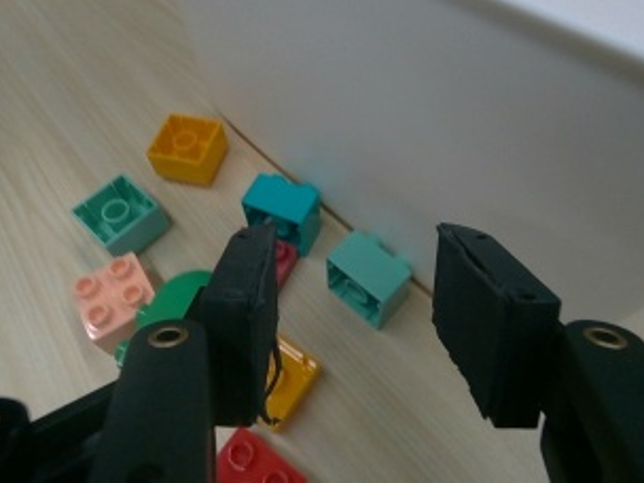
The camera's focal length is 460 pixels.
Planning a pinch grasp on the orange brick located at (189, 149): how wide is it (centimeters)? I'd put it at 3.8 centimeters.
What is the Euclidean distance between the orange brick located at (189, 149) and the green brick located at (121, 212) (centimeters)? Somewhere around 4.8 centimeters.
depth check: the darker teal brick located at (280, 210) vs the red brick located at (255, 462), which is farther The darker teal brick, by depth.
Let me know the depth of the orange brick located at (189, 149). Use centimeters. 24.6 centimeters or so.
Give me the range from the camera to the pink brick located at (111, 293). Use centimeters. The pink brick located at (111, 293) sits about 20.2 centimeters away.
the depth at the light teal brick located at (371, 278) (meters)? Maybe 0.187 meters.
